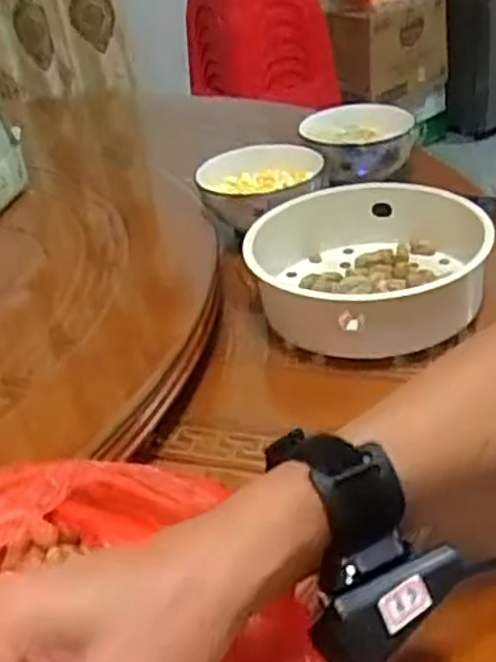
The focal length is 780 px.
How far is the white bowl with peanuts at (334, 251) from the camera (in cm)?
67.9
